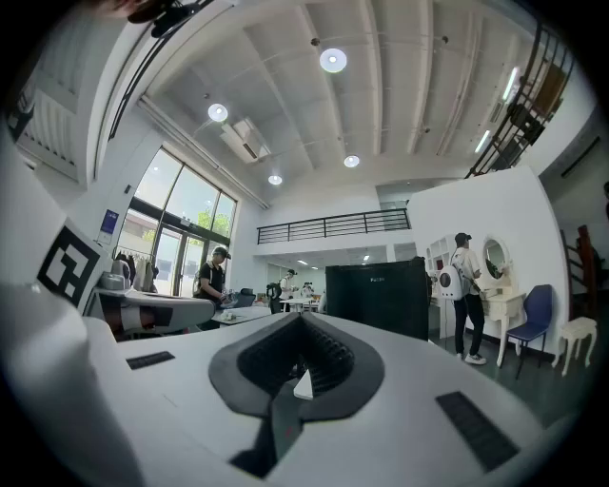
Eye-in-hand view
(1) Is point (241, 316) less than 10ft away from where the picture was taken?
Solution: yes
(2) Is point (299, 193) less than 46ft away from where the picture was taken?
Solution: yes
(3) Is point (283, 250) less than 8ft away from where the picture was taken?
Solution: no
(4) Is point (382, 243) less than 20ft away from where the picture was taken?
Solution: yes
